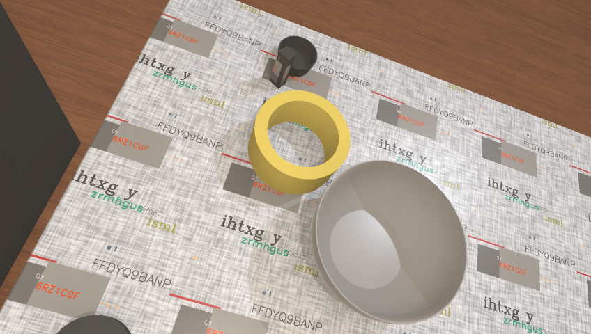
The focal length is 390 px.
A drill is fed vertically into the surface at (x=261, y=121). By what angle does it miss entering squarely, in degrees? 0 deg
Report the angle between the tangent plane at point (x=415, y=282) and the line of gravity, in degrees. 44 deg
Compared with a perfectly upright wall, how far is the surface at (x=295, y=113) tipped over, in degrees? 0 deg
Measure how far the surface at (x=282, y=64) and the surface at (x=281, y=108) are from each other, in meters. 0.05 m
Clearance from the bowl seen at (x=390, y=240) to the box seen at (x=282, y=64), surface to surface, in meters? 0.14 m
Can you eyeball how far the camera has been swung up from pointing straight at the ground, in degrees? 26 deg
